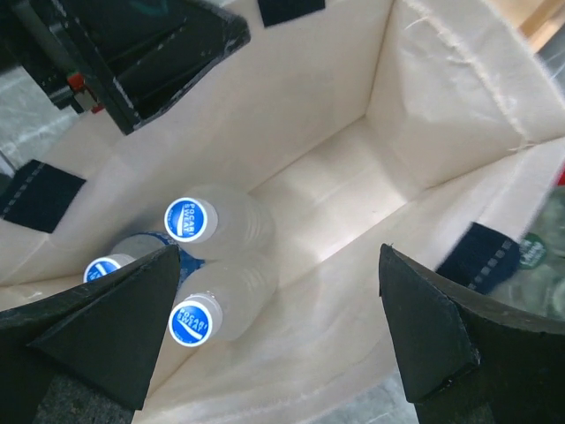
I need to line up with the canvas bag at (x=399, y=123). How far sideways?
right by 4.0 inches
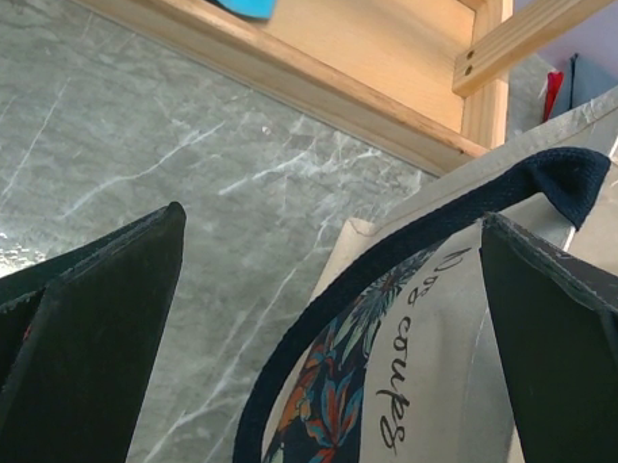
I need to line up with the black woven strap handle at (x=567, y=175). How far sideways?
right by 3.2 inches
